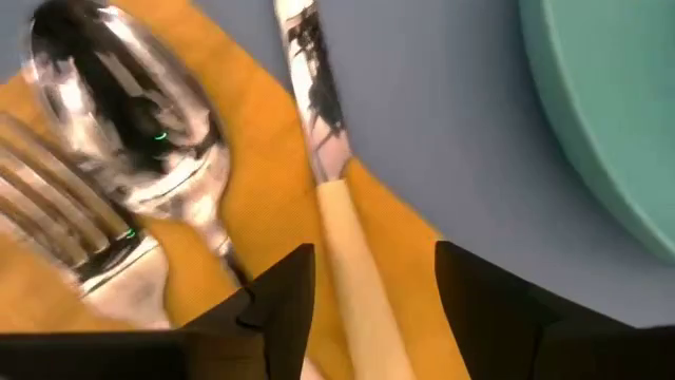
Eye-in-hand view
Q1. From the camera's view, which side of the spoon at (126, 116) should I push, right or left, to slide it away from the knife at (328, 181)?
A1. right

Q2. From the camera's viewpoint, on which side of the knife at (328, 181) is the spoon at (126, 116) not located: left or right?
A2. right

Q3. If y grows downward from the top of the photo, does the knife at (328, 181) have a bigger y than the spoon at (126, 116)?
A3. yes

